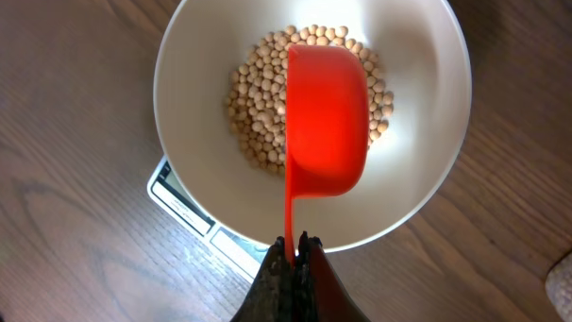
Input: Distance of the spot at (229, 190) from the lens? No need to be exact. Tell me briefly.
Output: It's 0.20 m away.
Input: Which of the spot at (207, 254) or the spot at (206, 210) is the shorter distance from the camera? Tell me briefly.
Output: Looks like the spot at (206, 210).
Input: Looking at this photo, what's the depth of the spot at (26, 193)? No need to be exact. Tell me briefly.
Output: Roughly 0.33 m.
